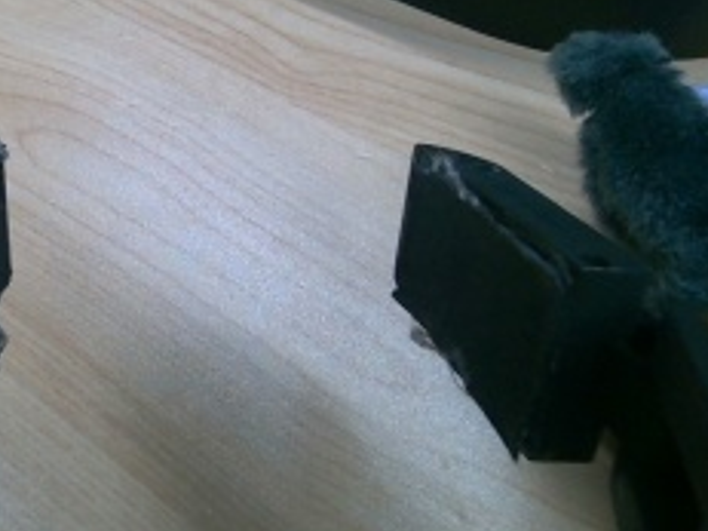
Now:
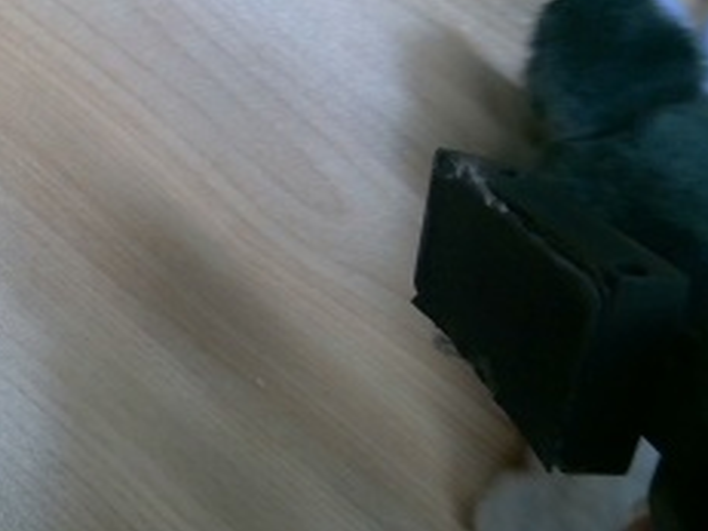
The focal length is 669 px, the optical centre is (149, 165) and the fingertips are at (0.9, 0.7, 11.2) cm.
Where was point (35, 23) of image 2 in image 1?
[57, 210]
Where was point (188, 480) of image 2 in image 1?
out of view
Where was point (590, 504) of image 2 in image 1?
out of view
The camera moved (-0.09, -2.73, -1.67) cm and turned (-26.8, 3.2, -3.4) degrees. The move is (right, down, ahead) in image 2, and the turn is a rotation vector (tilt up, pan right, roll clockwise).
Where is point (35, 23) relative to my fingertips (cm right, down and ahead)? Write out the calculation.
In image 1: (57, 210)
Lens distortion: small
Corrected for the turn = (57, 210) rotated by (26.8, -3.2, 3.4) degrees = (16, -127)
Disparity in y = -127 − 23 = -150 px
Pixels from centre = -127 − 165 = -292 px
Depth = (focal length × move down − pixels from centre × move ahead) / disparity = (669 × (-2.73) − (-292) × (-1.67)) / (-150) = (-1826.37 − 487.64) / (-150) = -2314.01 / (-150) = 15.4 cm
Right of the camera = (x − centre x) × depth / focal length = (35 − 149) × 15.4 / 669 = -2.6 cm
Down from the camera = (y − centre y) × depth / focal length = (23 − 165) × 15.4 / 669 = -3.3 cm
From the fingertips = (right, down, depth) − fingertips = (-2.6, -3.3, 15.4) − (0.9, 0.7, 11.2) = (-3.5, -4.0, 4.2) cm
Between the fingers? no
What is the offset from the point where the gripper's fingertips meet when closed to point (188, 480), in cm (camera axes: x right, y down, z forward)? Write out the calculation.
In image 1: out of view, so can't triangulate
Depth by eye ≈ 14.1 cm
Right of the camera = (x − centre x) × depth / focal length = (188 − 149) × 14.1 / 669 = 0.8 cm
Down from the camera = (y − centre y) × depth / focal length = (480 − 165) × 14.1 / 669 = 6.6 cm
From the fingertips = (right, down, depth) − fingertips = (0.8, 6.6, 14.1) − (0.9, 0.7, 11.2) = (-0.1, 5.9, 2.9) cm
Between the fingers? no
